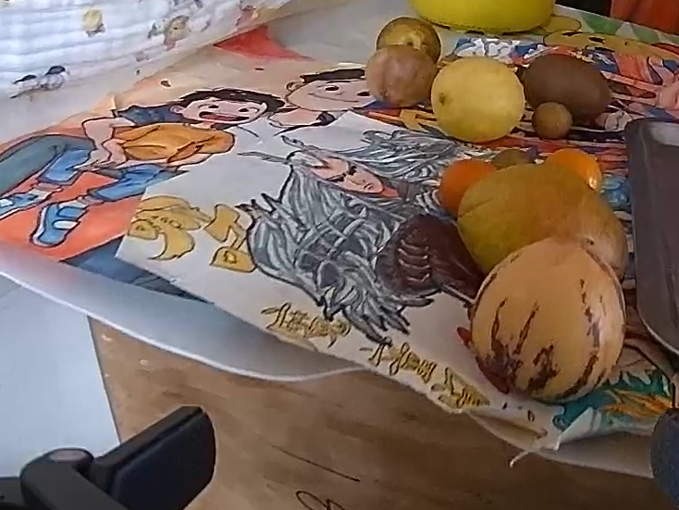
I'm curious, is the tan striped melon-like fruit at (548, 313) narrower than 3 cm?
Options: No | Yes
No
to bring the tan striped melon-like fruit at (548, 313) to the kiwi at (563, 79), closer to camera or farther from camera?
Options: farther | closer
farther
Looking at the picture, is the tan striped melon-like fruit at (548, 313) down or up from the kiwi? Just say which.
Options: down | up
down
